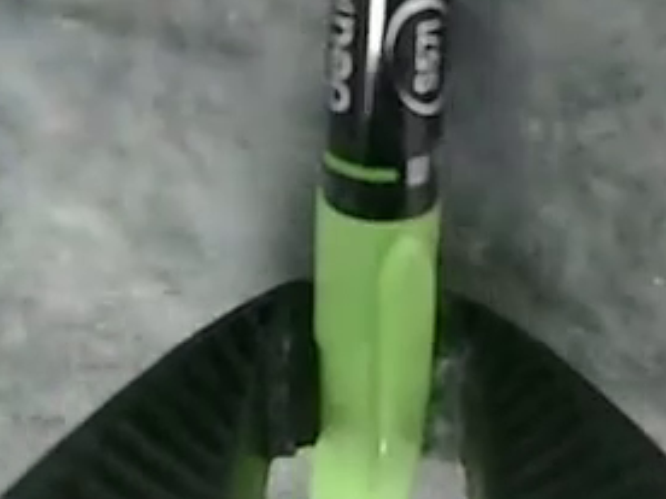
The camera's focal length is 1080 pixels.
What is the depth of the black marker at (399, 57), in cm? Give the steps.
Actual size ≈ 1.1 cm
Opposite edges: (325, 53), (446, 60)
Size in pixels = √((446 - 325)² + (60 - 53)²) = 121 px
Depth = focal length · actual size / size in pixels = 1080 · 1.1 / 121 = 9.8 cm
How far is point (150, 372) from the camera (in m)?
0.107
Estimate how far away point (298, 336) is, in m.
0.113
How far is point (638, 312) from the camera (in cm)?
11.7
